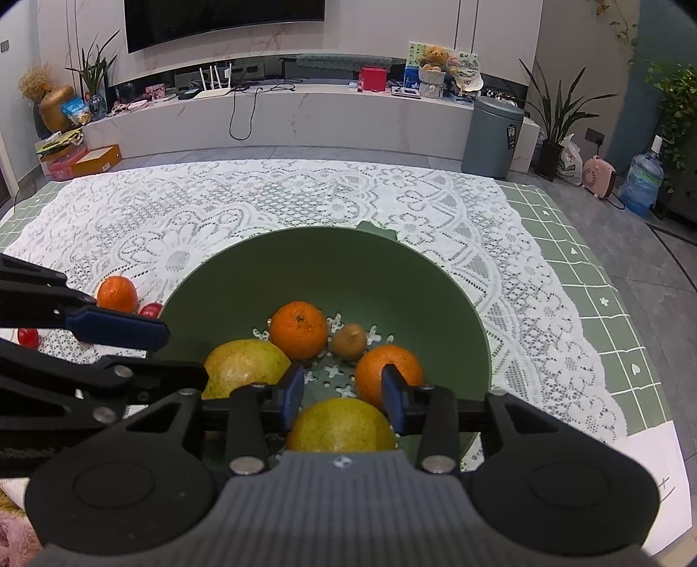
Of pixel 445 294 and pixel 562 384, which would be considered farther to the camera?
pixel 562 384

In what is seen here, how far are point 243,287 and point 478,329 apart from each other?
169mm

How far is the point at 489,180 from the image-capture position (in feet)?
1.687

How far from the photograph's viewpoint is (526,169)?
157.3cm

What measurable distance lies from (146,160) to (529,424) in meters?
2.126

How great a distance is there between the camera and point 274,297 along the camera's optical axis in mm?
258

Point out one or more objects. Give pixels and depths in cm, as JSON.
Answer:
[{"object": "green perforated bowl", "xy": [392, 271], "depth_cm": 24.0}, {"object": "small brown fruit", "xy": [347, 342], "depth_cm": 24.2}]

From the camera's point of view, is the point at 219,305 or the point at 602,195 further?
the point at 602,195

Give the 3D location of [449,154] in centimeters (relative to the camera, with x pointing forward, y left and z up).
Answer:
(159.2, -57.3, 75.2)

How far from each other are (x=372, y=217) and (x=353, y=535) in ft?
1.285

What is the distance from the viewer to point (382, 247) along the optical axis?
23.7 cm

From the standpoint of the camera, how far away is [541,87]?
1.365 metres

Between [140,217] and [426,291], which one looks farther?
[140,217]

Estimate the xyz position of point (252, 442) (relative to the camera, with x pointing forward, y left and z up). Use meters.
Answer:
(0.066, 0.020, -0.033)

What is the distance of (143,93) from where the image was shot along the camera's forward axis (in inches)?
63.50

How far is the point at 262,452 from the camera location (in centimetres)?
6.2

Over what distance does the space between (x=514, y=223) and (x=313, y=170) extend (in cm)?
32.1

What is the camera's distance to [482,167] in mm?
1409
